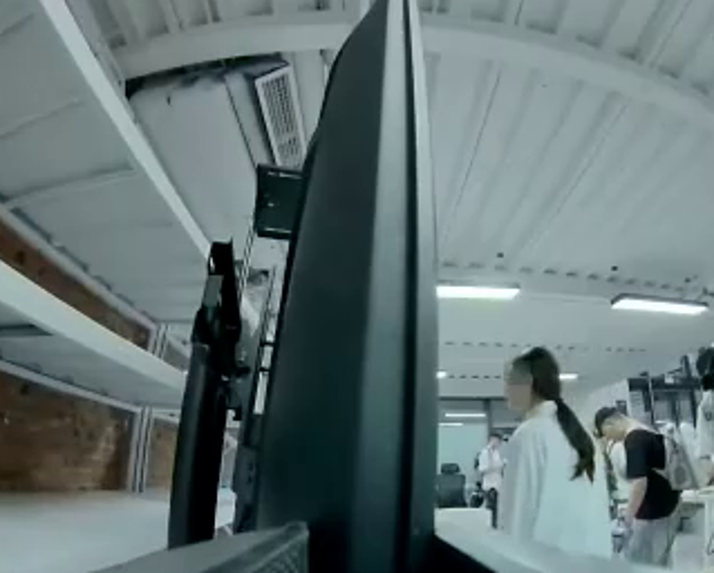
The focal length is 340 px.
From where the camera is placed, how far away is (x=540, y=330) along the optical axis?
13.382ft

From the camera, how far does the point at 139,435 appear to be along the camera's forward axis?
1356 millimetres

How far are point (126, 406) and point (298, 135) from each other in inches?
60.29

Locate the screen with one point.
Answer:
(354,345)

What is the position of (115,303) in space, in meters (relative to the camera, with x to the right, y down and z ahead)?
(-1.076, 0.038, 1.335)

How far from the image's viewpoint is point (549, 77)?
1437 millimetres

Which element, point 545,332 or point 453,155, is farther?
point 545,332

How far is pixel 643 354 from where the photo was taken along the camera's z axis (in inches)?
183.11

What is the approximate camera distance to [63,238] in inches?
37.85

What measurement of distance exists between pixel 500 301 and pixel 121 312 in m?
3.334

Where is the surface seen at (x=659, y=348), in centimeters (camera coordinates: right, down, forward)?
(492.0, 78.4, 434.6)

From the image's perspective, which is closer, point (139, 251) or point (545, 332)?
point (139, 251)

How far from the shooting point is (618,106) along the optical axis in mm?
1469

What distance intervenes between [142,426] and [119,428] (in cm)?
10.8

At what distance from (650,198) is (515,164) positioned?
3.545 feet

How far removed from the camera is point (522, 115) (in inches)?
65.06

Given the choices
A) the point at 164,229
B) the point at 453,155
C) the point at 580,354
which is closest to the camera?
the point at 164,229

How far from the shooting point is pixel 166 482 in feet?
5.341
